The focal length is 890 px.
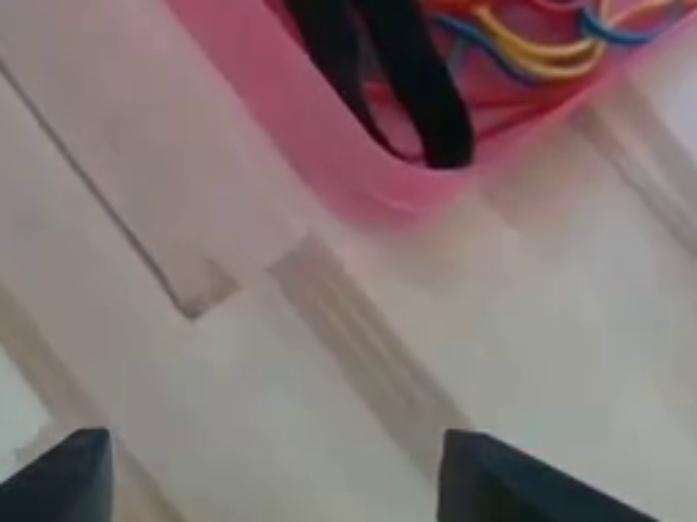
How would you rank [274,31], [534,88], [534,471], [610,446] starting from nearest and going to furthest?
[534,471] < [274,31] < [610,446] < [534,88]

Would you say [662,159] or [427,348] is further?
[662,159]

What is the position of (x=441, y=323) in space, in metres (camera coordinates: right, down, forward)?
(0.024, 0.018, 0.251)

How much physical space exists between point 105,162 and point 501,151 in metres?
0.112

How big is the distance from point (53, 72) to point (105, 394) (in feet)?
0.311

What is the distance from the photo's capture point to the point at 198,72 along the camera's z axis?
0.258 m

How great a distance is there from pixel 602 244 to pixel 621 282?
0.012 m

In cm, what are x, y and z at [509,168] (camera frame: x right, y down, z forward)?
(4.5, -2.6, 26.7)

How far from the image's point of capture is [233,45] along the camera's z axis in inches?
10.20

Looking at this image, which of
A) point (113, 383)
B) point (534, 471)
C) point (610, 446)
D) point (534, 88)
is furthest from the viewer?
point (534, 88)

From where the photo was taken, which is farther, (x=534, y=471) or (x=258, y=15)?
(x=258, y=15)

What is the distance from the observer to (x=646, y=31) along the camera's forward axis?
279 mm

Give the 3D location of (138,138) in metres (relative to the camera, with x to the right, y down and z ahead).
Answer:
(-0.060, -0.035, 0.250)

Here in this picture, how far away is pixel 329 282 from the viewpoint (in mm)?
248

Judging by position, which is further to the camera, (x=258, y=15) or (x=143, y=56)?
(x=143, y=56)

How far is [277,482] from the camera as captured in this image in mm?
231

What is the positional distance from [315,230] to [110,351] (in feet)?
0.216

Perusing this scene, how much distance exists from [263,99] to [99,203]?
5.6 cm

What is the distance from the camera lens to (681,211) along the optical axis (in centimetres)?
27.3

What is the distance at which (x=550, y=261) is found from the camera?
0.262m

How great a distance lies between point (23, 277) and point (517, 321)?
0.137 m

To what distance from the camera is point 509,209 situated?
0.264 meters

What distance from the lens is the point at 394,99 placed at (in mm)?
260
